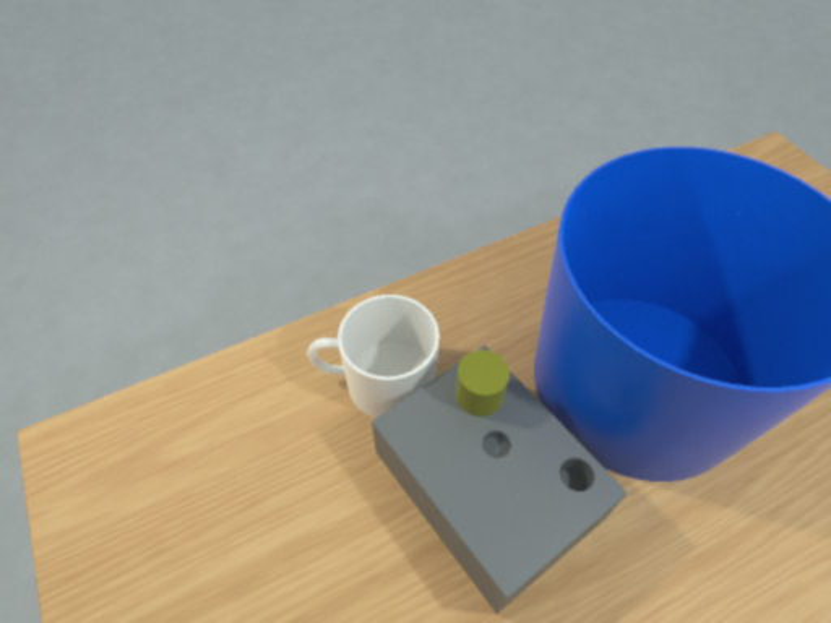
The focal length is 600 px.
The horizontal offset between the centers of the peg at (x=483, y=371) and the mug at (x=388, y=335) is 4.1 inches.
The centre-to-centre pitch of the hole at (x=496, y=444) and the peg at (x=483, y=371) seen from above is 2.0 inches.
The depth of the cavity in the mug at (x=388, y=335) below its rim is 3.3 inches.
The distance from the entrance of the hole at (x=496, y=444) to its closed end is 0.6 inches.
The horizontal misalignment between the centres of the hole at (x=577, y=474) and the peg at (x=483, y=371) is 4.4 inches.
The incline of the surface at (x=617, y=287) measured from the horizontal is 86°.
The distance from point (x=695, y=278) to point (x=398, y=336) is 13.3 inches.
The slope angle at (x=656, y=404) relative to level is 87°.
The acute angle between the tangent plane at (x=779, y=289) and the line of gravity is 4°.
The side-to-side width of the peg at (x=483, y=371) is 1.8 inches.
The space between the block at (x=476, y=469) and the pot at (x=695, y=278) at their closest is 0.8 inches.
